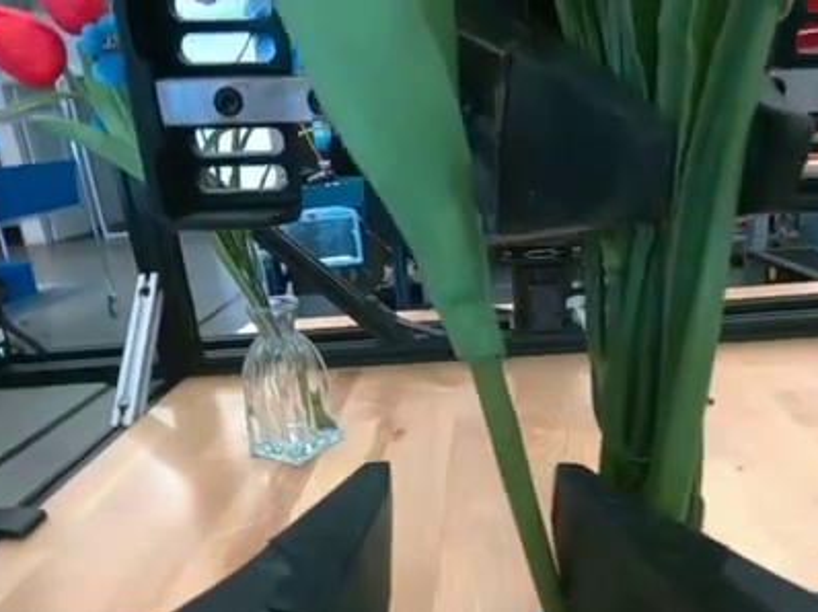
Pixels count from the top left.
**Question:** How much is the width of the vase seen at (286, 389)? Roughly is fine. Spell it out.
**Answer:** Two inches.

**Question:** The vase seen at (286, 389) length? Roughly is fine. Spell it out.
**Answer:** Four inches.

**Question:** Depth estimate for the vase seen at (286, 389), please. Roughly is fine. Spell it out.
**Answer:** Nineteen inches.

